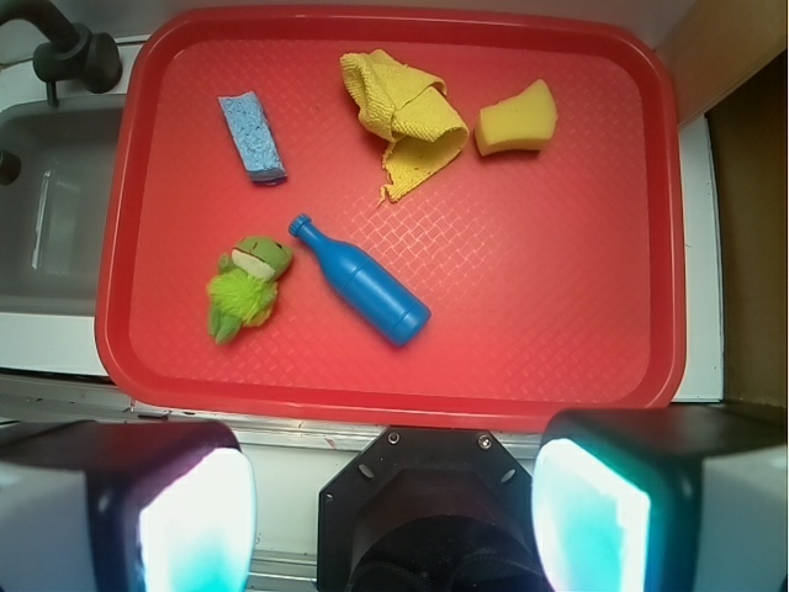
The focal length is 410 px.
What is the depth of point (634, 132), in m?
0.310
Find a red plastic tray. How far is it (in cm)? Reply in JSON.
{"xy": [555, 358], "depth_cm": 29.6}
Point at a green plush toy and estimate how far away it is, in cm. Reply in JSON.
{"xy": [248, 287], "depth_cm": 27.6}
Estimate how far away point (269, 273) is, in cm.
28.0
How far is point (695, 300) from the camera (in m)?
0.305
